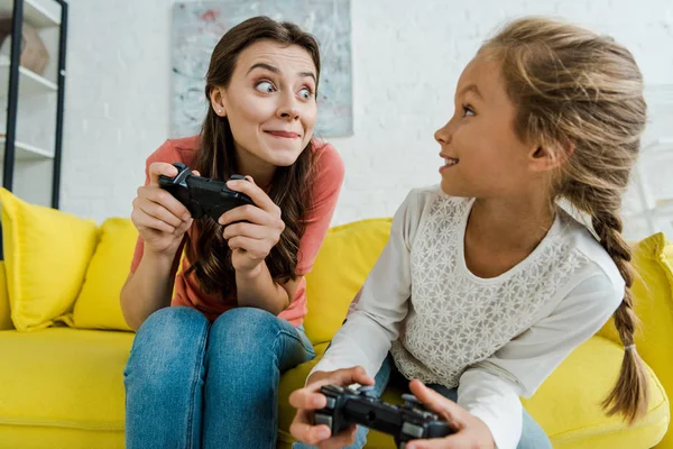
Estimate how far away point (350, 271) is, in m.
1.41
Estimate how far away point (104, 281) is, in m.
1.51
